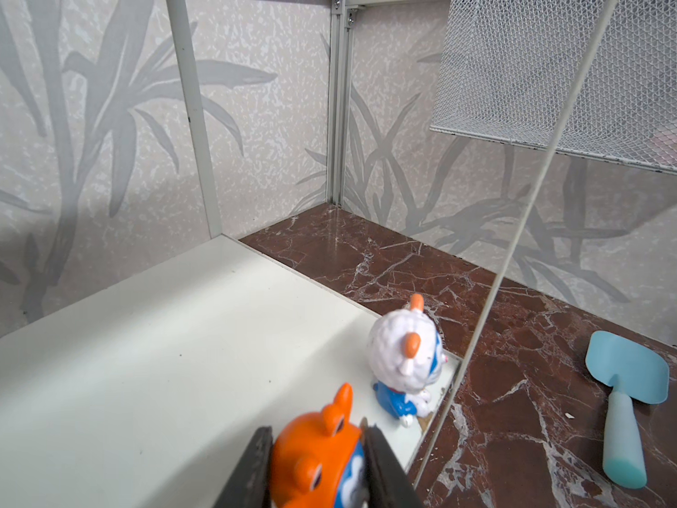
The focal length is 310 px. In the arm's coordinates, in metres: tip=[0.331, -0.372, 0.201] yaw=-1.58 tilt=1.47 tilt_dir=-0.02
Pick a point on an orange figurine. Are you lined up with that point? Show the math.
Orange figurine: pixel (320, 471)
Where the gripper would land if lowered straight down: (317, 447)
Gap right in the picture: about 0.000 m
Gap up in the picture: about -0.015 m
Picture right, in the arm's axes = (cos(yaw), sin(yaw)) = (cos(-1.58), sin(-1.58)) = (-0.009, -1.000)
Picture up, in the arm's axes = (-sin(yaw), cos(yaw)) = (1.000, -0.009)
Move = gap right * picture right + gap up * picture up = 0.000 * (-0.009, -1.000) + (-0.015) * (1.000, -0.009) = (-0.015, 0.000) m
Target = tip + move = (0.331, -0.372) + (-0.015, 0.000) = (0.316, -0.372) m
Length of the move = sqrt((-0.015)^2 + 0.000^2) = 0.015 m
Lined up (within 0.02 m)? 0.015 < 0.02, so yes
